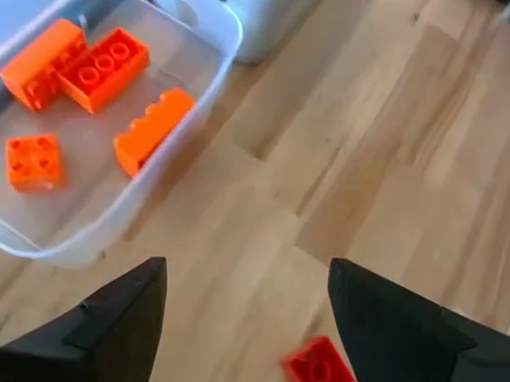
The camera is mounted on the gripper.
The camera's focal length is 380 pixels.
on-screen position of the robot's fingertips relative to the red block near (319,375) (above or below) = above
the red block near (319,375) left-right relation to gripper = right
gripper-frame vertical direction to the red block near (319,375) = down
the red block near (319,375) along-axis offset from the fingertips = 3.5 inches
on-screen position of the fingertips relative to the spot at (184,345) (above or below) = above
